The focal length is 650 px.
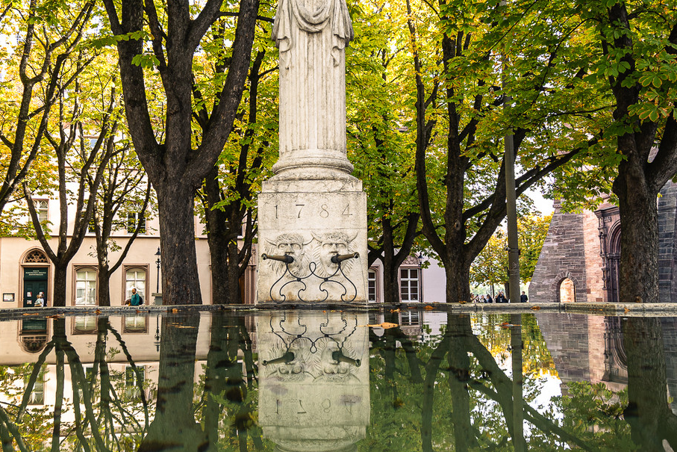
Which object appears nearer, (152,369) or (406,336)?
(152,369)

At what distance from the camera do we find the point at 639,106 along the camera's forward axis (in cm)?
874

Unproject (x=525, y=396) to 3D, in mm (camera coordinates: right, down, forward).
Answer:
(659, 597, 2340)

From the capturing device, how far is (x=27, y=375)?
2855 millimetres

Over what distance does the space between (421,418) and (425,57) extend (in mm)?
14984

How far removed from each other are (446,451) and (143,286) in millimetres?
35628

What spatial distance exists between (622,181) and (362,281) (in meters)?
5.51

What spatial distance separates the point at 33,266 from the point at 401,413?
35524mm

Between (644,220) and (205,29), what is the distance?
22.8 ft

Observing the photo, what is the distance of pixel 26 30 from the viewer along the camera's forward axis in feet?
50.9

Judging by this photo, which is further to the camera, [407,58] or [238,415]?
[407,58]

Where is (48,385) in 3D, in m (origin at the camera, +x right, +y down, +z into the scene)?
(-1.16, 0.63, 2.60)

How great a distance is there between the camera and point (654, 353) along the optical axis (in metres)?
3.39

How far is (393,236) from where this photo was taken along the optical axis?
22594 millimetres

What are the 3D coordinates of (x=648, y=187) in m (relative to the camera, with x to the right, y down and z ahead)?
(4.60, -0.58, 9.72)

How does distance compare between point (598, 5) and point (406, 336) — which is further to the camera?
point (598, 5)

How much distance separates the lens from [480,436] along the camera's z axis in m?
1.77

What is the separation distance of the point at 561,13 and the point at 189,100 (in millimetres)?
5606

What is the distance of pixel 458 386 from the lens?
2537mm

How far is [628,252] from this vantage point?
981 cm

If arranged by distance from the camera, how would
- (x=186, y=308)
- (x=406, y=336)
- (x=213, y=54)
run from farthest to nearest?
(x=213, y=54), (x=186, y=308), (x=406, y=336)

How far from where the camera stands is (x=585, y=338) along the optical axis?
430 centimetres

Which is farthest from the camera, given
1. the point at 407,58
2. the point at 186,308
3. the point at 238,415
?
the point at 407,58
